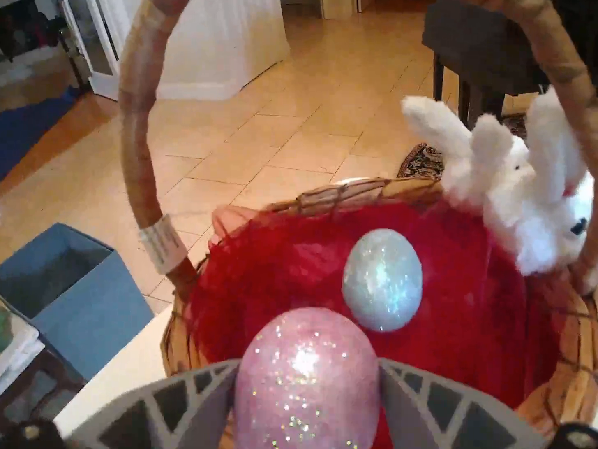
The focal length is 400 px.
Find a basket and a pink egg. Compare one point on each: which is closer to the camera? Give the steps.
Basket: pixel (580, 360), depth ≈ 17.3 cm
Pink egg: pixel (306, 409), depth ≈ 10.6 cm
Compare the depths: 10.6 < 17.3
Closer: pink egg
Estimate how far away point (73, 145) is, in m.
2.739
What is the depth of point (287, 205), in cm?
28.2
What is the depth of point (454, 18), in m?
1.182
